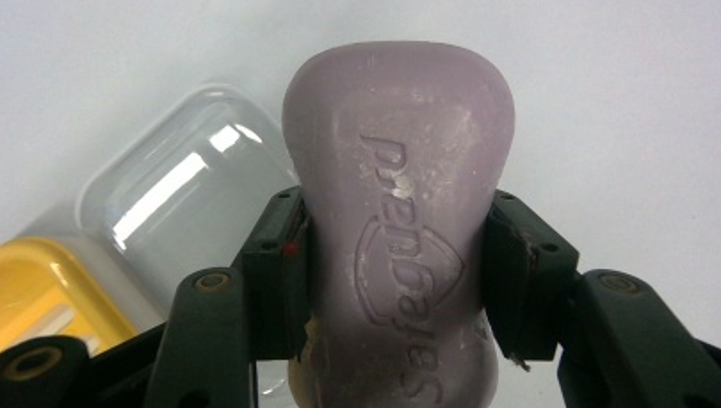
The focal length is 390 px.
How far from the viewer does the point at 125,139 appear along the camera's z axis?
18.1 cm

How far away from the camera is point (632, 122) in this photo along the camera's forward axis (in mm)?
193

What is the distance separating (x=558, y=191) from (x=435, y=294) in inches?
5.76

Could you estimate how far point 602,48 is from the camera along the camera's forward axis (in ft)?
0.633

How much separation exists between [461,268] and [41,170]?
0.662ft

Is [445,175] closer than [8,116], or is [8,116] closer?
[445,175]

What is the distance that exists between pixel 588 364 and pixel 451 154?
0.042 meters

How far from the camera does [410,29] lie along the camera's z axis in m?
0.189

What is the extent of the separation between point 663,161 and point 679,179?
12mm

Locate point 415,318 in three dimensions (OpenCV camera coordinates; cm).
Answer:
(1.0, 2.1, 7.2)

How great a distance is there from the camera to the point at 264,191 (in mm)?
183

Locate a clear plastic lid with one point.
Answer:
(180, 191)

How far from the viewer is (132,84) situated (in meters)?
0.182

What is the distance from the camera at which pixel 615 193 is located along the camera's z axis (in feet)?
0.628

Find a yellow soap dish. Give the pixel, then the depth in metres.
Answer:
[34, 287], 0.164 metres

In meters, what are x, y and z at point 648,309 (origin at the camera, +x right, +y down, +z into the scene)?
(0.045, 0.017, 0.061)

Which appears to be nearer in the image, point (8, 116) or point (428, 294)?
point (428, 294)

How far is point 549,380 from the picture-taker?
0.611 ft
